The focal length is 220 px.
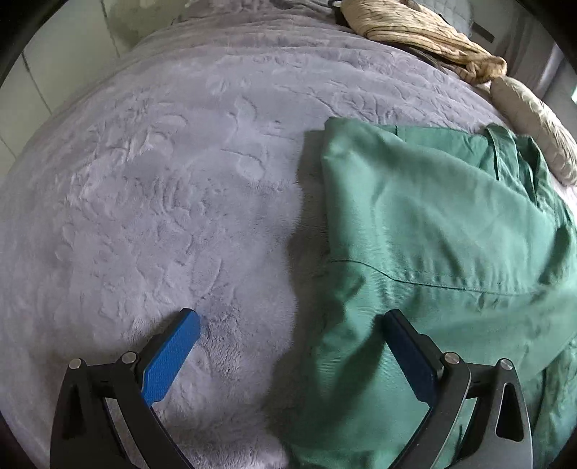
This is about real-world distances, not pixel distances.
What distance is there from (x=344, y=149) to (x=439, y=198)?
0.077 meters

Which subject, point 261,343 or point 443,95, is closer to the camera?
point 261,343

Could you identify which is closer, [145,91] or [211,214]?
[211,214]

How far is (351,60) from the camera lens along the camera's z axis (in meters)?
0.245

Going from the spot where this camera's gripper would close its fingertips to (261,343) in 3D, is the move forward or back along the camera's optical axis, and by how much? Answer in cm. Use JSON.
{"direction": "back", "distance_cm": 3.2}

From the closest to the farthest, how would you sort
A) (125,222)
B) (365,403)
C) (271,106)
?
1. (365,403)
2. (125,222)
3. (271,106)

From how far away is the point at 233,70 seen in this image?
0.680ft

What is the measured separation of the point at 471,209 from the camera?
0.422ft

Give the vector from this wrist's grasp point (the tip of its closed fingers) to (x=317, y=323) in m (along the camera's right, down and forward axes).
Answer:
(0.014, 0.004, -0.028)

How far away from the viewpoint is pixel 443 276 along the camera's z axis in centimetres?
10.8

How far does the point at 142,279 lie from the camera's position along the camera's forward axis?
0.106 metres

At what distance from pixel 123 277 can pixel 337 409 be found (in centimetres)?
13.6

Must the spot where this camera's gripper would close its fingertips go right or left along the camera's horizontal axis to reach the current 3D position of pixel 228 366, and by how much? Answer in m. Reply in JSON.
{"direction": "left", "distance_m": 0.029}

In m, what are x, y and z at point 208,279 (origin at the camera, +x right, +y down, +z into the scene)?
(-0.041, 0.018, 0.109)

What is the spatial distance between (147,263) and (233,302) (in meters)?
0.057

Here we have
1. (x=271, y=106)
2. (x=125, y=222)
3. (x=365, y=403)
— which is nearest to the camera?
(x=365, y=403)

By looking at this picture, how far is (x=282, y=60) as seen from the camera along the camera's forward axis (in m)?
0.230

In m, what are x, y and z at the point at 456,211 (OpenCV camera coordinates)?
(0.122, -0.024, 0.127)

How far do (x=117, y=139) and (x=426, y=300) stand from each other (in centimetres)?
27.8

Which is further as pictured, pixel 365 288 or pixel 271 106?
pixel 271 106

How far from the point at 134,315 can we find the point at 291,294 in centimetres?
8.9

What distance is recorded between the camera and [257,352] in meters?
0.097

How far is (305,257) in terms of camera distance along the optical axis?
0.116 m

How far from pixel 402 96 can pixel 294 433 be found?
1.049 feet

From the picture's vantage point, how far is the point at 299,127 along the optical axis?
15.5 cm

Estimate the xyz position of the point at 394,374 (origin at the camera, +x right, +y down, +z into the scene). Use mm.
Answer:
(53, 65, 89)

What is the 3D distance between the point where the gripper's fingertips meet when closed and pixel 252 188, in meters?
0.072
